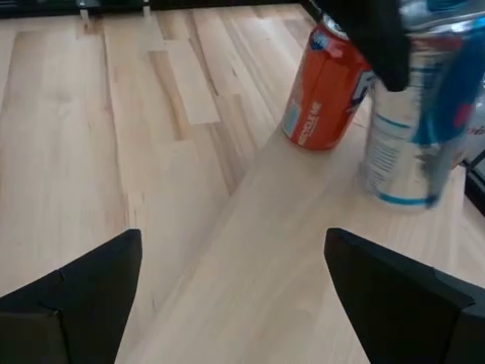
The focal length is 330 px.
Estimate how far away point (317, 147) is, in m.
0.33
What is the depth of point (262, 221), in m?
0.29
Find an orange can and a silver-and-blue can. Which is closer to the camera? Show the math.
Orange can: pixel (321, 90), depth ≈ 28.3 cm
Silver-and-blue can: pixel (420, 111), depth ≈ 18.7 cm
Compare the depths: 18.7 < 28.3
Closer: silver-and-blue can
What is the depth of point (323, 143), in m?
0.33
